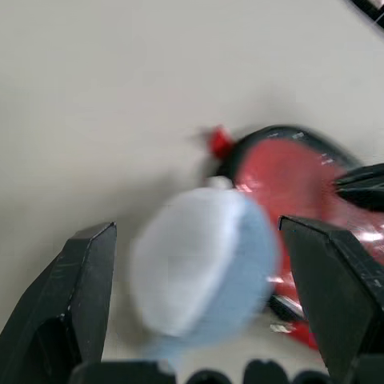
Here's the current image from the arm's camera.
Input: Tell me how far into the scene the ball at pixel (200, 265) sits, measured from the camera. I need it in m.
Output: Approx. 0.133 meters.
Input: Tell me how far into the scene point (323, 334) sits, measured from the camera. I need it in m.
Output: Approx. 0.079 meters.
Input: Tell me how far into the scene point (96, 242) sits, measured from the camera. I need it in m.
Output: Approx. 0.079 meters.
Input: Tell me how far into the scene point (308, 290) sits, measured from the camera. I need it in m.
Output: Approx. 0.088 meters.
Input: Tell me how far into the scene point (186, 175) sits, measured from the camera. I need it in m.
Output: Approx. 0.218 meters.
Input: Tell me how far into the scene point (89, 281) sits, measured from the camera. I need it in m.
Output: Approx. 0.072 meters.
